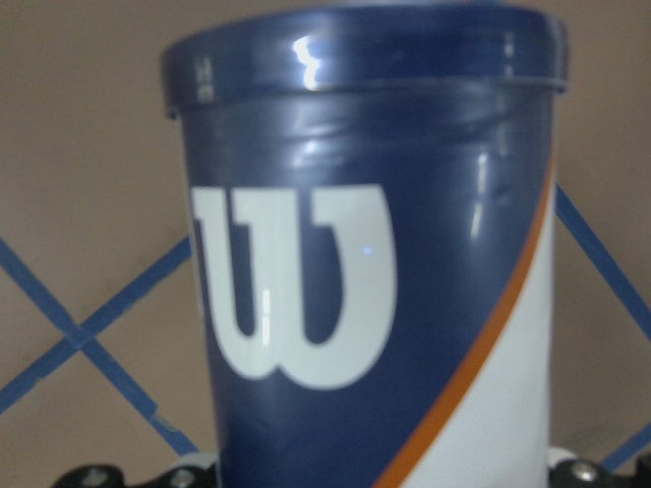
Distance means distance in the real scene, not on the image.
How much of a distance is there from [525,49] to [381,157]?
38 mm

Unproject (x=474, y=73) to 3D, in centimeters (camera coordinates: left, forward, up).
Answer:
(-2.7, 8.8, 3.2)

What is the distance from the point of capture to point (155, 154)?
24.1 centimetres

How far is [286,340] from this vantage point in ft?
0.32

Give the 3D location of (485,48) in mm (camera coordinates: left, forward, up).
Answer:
(-29, 87, 36)

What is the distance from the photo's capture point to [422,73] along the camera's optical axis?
0.09 meters

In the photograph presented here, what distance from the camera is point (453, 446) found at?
4.14 inches

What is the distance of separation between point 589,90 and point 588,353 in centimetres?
14.7

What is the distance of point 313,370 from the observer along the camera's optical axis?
98 millimetres

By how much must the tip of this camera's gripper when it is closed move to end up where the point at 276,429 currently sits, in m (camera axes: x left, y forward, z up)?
(0.023, -0.056, 0.017)

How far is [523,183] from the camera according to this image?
0.373 feet

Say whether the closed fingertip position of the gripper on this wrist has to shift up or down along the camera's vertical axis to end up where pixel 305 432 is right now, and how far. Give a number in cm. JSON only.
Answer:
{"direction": "up", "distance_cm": 1.8}

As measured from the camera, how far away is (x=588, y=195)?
0.26 meters

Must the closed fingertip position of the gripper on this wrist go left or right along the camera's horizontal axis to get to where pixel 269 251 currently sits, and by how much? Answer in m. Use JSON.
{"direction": "left", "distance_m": 0.024}

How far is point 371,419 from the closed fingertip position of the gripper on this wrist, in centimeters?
6.6

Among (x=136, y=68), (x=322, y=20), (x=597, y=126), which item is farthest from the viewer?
(x=597, y=126)

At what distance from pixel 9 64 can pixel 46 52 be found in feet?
0.06

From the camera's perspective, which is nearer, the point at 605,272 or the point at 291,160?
the point at 291,160

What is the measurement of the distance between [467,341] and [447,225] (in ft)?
0.09

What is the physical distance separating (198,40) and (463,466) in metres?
0.11

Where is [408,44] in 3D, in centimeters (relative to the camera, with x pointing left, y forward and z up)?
(-1.4, 8.3, 3.5)

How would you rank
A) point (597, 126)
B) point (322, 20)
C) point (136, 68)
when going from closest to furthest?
1. point (322, 20)
2. point (136, 68)
3. point (597, 126)

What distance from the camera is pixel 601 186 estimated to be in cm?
26.3

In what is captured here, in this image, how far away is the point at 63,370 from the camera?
0.810ft

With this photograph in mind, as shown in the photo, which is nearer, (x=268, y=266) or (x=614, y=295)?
(x=268, y=266)

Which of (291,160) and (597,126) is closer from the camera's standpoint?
(291,160)

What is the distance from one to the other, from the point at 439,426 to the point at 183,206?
18.3cm
